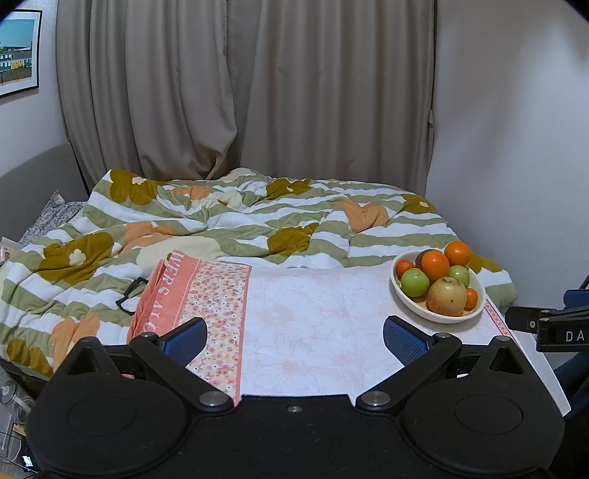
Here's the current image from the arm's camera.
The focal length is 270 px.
How far is the bowl near (405, 299) located from the spot at pixel (401, 174)?
A) 138cm B) 53cm C) 33cm D) 86cm
-> A)
How far is the spot at pixel (409, 95) located from the spot at pixel (299, 139)?
A) 70cm B) 44cm C) 111cm
-> A)
How far is the spot at pixel (230, 35) located from the spot at pixel (240, 298)?
A) 276cm B) 562cm C) 135cm D) 1144cm
-> C)
How far is the spot at pixel (419, 67) located from the spot at pixel (455, 119)?
A) 38cm B) 68cm
-> A)
Along the viewing direction, how far away is the bowl near (405, 299)?
A) 21cm B) 42cm
-> B)
Which is the more distant of the spot at pixel (401, 174) and the spot at pixel (419, 67)?
A) the spot at pixel (419, 67) B) the spot at pixel (401, 174)
-> B)
